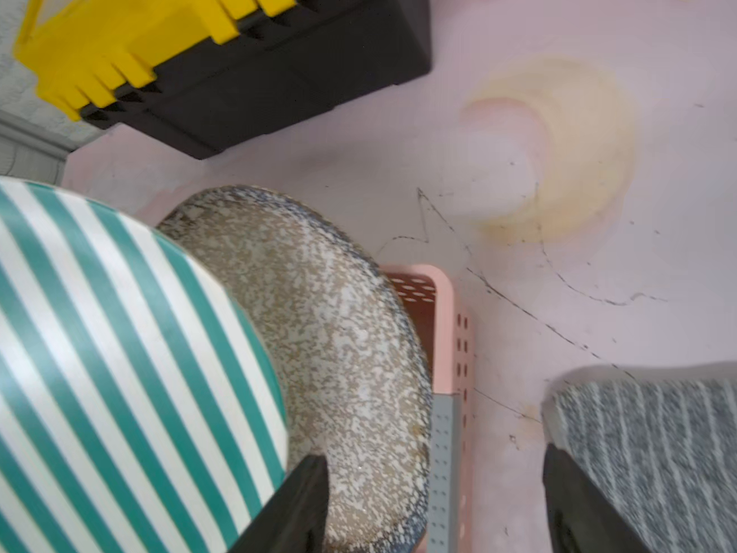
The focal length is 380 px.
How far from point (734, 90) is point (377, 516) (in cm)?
35.7

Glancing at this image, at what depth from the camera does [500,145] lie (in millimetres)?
294

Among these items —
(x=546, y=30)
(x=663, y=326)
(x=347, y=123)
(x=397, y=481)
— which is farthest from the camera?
(x=347, y=123)

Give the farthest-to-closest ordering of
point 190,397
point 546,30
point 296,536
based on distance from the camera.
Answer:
point 546,30 → point 190,397 → point 296,536

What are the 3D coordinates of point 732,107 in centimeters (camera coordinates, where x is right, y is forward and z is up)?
(23.7, 20.7, 10.3)

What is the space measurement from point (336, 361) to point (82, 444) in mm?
128

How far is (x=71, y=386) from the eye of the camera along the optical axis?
0.183m

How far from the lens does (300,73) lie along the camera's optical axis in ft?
1.166

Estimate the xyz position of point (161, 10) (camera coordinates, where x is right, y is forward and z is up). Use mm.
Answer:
(-149, 299, 183)

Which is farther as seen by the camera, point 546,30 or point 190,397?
point 546,30

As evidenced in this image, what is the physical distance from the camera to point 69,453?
0.186m

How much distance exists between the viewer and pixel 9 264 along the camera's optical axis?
17.7 centimetres

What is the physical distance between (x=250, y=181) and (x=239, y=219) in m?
0.203

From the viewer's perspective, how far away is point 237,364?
18.2 centimetres

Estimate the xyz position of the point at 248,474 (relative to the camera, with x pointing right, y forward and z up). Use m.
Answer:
(-0.052, 0.188, -0.084)

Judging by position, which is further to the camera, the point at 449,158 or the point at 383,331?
the point at 449,158

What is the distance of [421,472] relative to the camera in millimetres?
233

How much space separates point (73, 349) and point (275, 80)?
27.3cm

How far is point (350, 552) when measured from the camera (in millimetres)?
281

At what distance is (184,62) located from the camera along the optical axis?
0.337 metres

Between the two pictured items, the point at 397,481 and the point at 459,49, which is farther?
the point at 459,49

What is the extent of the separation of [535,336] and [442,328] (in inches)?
3.51

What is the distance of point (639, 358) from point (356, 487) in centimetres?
20.5
